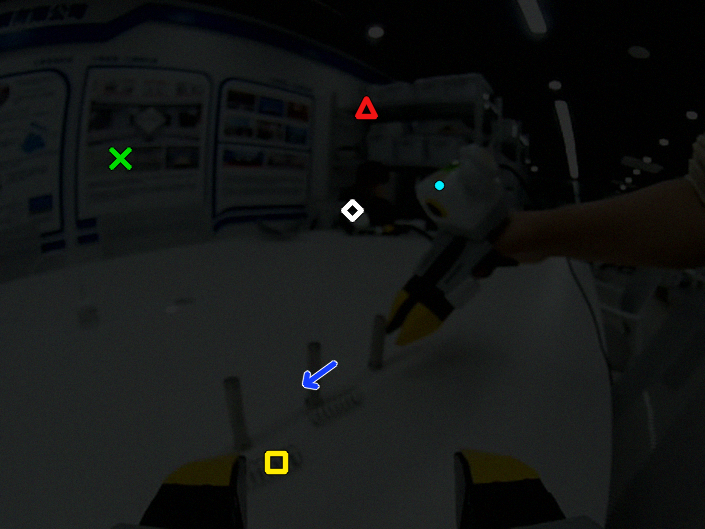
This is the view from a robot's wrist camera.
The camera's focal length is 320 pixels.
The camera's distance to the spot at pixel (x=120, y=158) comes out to 158.7 centimeters.
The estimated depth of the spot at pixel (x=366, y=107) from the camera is 276.5 centimeters.
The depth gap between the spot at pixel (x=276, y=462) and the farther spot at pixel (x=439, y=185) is 10.3 centimeters.
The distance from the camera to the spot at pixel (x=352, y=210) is 145.2 centimeters.
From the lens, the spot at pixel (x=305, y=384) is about 28.6 centimeters away.
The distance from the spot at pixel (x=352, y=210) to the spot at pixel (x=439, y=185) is 118.6 centimeters.
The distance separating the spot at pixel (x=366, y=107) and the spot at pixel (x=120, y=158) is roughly 210.2 centimeters.
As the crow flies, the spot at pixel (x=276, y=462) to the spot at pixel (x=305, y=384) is 10.9 centimeters.
